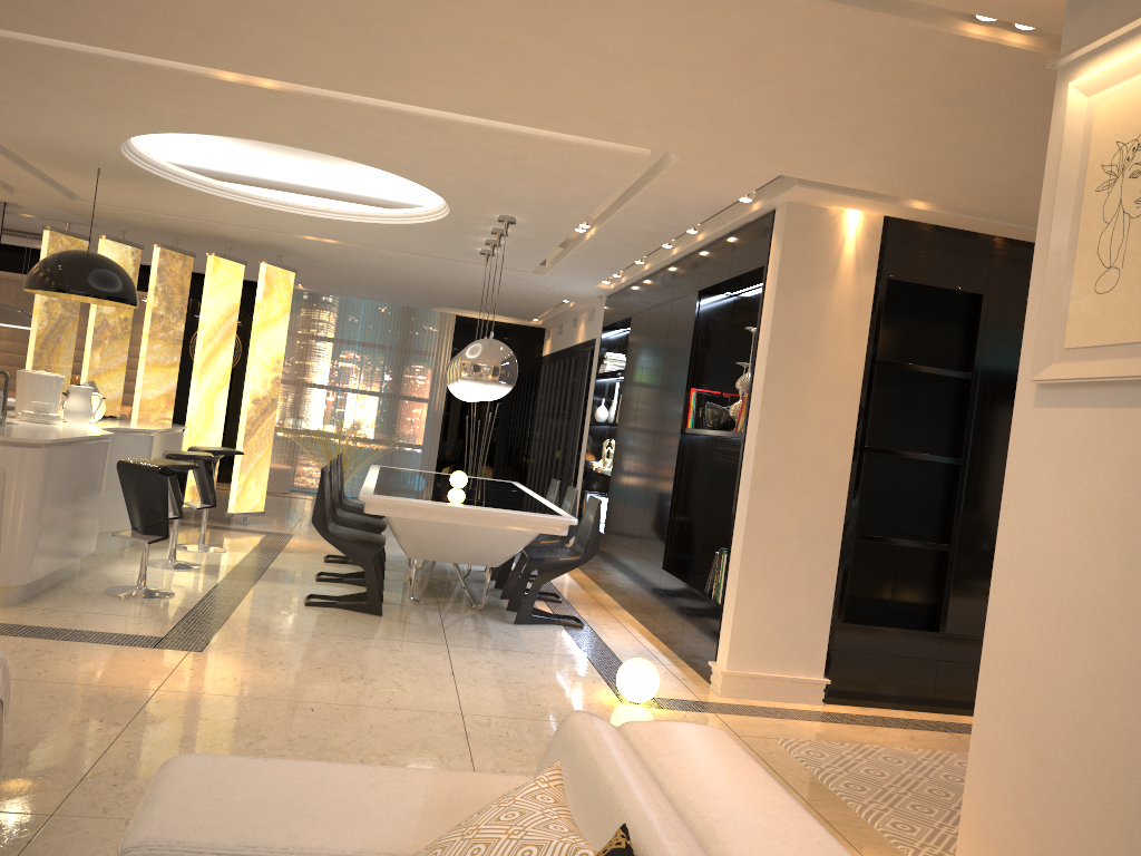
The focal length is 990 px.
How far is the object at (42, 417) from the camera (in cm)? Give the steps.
Edges: (16, 414), (63, 419)
Real span ≈ 30.1 cm
Span in pixels = √((63 − 16)² + (419 − 414)²) = 47 px
Depth = focal length × real span / span in pixels = 990 × 30.1 / 47 = 634.0 cm
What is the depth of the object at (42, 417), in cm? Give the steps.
Edges: (16, 414), (62, 420)
Real span ≈ 30.1 cm
Span in pixels = √((62 − 16)² + (420 − 414)²) = 46 px
Depth = focal length × real span / span in pixels = 990 × 30.1 / 46 = 647.8 cm
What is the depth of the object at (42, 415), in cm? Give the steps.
Edges: (18, 412), (61, 416)
Real span ≈ 27.9 cm
Span in pixels = √((61 − 18)² + (416 − 412)²) = 43 px
Depth = focal length × real span / span in pixels = 990 × 27.9 / 43 = 642.3 cm
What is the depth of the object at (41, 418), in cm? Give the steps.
Edges: (15, 415), (62, 421)
Real span ≈ 30.1 cm
Span in pixels = √((62 − 15)² + (421 − 415)²) = 47 px
Depth = focal length × real span / span in pixels = 990 × 30.1 / 47 = 634.0 cm
